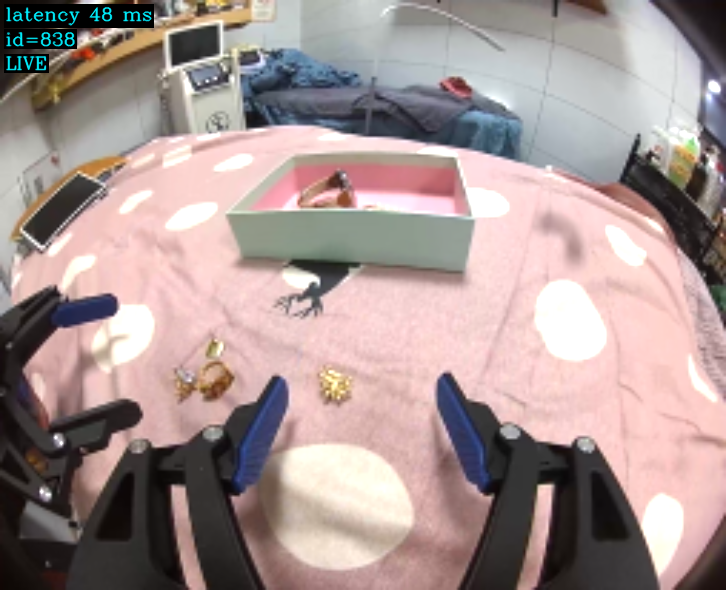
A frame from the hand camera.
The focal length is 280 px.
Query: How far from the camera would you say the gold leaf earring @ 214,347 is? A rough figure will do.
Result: 17 cm.
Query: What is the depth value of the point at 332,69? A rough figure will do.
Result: 129 cm.
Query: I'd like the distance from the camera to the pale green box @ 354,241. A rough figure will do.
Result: 20 cm.
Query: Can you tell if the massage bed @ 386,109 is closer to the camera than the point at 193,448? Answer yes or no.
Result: No.
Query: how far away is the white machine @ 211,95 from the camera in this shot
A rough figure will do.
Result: 96 cm.
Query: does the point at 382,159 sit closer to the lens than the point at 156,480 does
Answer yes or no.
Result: No.
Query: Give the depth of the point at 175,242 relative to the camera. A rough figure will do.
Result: 25 cm.
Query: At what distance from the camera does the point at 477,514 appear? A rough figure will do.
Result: 9 cm.
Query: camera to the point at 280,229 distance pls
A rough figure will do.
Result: 21 cm.
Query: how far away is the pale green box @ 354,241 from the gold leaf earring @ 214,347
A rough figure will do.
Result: 13 cm.
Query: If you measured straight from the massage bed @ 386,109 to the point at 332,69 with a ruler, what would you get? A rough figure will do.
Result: 106 cm.
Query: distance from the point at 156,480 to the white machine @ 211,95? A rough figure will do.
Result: 160 cm.
